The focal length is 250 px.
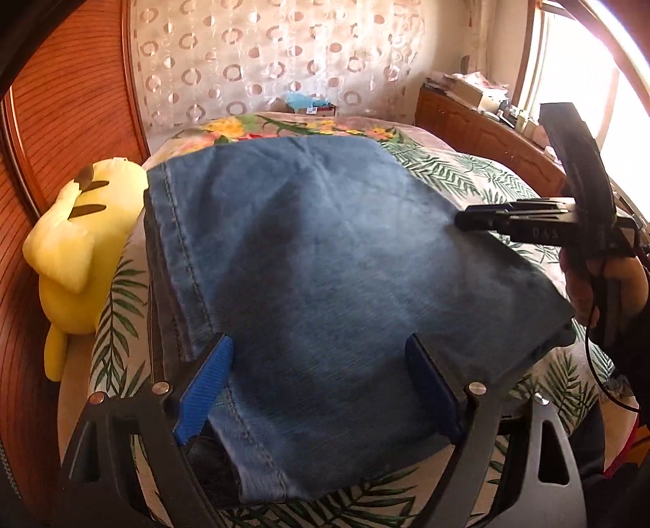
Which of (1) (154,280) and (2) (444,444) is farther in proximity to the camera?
(1) (154,280)

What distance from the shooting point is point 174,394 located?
0.064 metres

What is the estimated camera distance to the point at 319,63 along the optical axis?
55.65 inches

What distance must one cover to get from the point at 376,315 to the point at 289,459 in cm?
8.0

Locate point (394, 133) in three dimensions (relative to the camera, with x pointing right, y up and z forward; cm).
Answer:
(40.8, 75.8, 116.3)

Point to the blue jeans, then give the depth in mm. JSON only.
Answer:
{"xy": [325, 276], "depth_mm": 130}

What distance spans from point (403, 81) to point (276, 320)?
229.1 cm

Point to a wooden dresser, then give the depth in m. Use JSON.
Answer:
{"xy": [488, 138], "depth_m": 1.189}

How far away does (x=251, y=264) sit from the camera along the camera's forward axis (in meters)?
0.128

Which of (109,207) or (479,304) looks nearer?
(479,304)

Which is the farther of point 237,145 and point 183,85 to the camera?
point 183,85

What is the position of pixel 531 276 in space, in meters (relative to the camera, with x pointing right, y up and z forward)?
(0.169, -0.003, 0.146)

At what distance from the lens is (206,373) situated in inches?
3.17

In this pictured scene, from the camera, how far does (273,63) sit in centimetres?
134.3

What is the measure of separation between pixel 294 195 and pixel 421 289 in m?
0.101

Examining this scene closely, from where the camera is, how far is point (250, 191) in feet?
0.512

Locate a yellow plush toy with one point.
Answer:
(81,252)

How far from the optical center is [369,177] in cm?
20.2

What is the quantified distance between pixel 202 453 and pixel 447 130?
215.1 cm

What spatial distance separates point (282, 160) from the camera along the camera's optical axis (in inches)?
7.07
